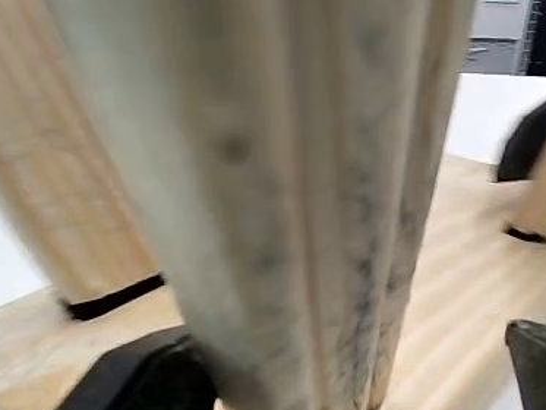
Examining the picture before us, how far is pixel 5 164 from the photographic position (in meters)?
0.153

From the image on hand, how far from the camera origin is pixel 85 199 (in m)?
0.167

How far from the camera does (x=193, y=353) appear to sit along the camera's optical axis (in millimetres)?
79

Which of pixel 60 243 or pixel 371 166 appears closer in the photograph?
pixel 371 166

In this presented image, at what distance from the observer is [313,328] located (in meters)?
0.070

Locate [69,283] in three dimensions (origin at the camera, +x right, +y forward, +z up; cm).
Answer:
(-7.0, 17.0, -2.9)

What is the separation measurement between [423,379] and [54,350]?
121mm

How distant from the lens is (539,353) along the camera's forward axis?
7.0 centimetres

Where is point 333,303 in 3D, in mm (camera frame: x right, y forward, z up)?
(10, 71, -16)

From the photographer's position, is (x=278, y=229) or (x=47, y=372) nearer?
(x=278, y=229)

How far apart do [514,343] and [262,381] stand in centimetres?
5.2

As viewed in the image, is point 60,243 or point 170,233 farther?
point 60,243

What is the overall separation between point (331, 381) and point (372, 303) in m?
0.018

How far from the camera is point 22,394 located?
0.479ft

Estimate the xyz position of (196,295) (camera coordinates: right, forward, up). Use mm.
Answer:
(-11, 64, -13)

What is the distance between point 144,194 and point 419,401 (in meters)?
0.096

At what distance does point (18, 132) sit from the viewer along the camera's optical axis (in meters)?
0.152

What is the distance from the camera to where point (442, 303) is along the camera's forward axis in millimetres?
156

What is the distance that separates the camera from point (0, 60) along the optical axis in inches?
5.71

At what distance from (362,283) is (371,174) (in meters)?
0.021
